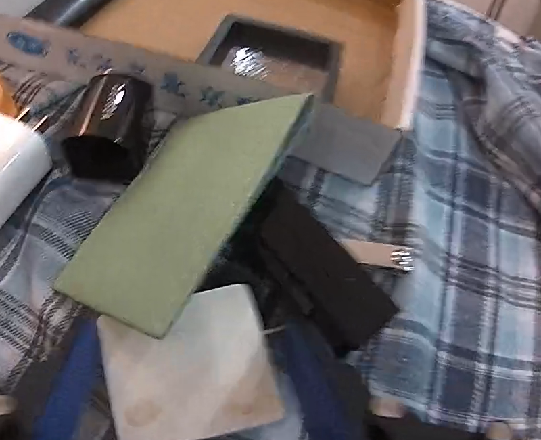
The direct distance between the green flat box at <189, 200> and the small black tray at <273, 54> works out to 4.9 in.
The nearer to the camera, of the green flat box at <189, 200> and the black adapter at <111, 128>, is the green flat box.
Checking the small black tray at <273, 54> against the white square box at <195, 376>, the one with less depth is the white square box.
Of the point at <425, 326> and the black bar at <324, 267>, the one sitting further away is the point at <425, 326>.
Looking at the point at <480, 198> and the point at <201, 321>, the one further back is the point at <480, 198>.
Judging by eye, the point at <418, 229> is 6.9 in from the camera.
